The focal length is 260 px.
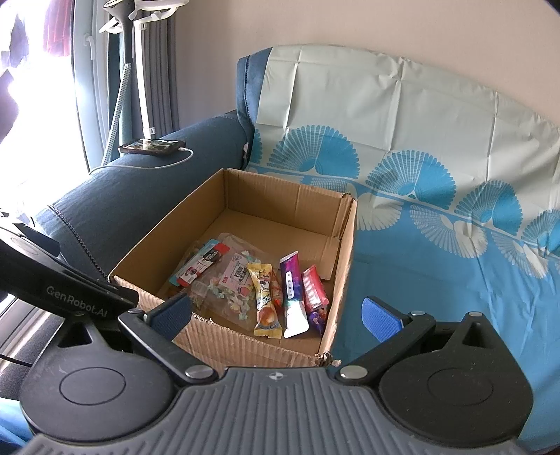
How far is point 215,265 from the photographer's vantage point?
406mm

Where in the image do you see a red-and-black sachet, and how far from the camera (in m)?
(200, 268), 0.392 m

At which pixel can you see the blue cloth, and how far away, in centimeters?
[438, 280], 48.6 centimeters

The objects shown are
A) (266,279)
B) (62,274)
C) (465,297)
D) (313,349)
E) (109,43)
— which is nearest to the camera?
(62,274)

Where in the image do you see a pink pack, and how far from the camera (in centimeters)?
(313, 287), 38.8 centimeters

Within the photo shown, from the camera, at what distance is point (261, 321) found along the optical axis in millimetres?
354

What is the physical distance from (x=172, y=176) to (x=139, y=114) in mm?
532

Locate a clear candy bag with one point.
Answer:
(228, 284)

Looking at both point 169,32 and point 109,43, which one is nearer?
point 109,43

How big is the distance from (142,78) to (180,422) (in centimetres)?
99.0

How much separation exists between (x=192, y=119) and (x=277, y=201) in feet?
2.589

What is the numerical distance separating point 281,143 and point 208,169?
0.257m

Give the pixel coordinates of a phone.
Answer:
(152, 146)

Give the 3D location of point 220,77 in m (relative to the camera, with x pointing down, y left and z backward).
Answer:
(-0.634, 0.232, -0.910)

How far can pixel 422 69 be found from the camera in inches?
21.81

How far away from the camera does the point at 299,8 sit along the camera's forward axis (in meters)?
0.653

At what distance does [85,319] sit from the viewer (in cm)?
7.6

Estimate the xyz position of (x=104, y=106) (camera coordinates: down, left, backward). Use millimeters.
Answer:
(-549, 745, -853)

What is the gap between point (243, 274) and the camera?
412mm

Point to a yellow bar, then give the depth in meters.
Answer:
(266, 301), 0.368 meters

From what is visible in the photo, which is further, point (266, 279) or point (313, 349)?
point (266, 279)

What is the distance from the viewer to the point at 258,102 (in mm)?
734

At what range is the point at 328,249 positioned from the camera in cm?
51.3
